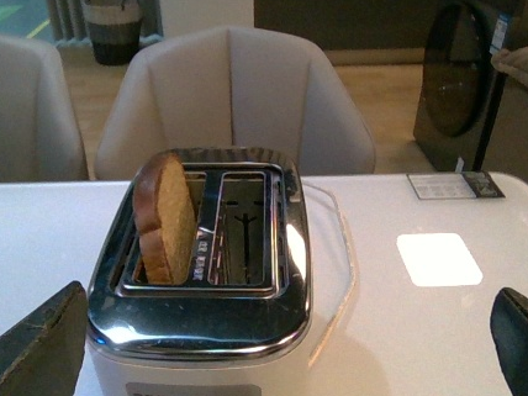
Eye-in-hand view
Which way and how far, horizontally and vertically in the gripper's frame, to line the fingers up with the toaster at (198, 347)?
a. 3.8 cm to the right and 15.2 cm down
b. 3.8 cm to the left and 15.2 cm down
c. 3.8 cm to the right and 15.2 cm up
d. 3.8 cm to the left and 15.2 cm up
b.
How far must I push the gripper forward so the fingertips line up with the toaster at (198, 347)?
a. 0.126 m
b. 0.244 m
a.
